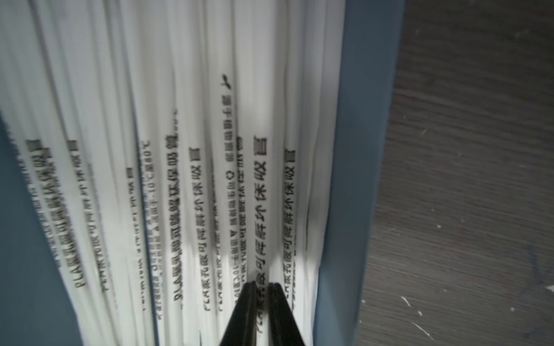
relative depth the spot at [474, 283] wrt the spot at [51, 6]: 4.2 cm.
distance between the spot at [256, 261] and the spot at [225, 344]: 4.3 cm.
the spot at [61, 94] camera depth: 8.7 cm.
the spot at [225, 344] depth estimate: 6.4 cm.
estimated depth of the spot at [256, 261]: 10.5 cm.
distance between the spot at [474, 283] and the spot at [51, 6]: 24.1 cm.
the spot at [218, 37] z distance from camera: 8.0 cm.
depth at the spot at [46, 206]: 9.8 cm.
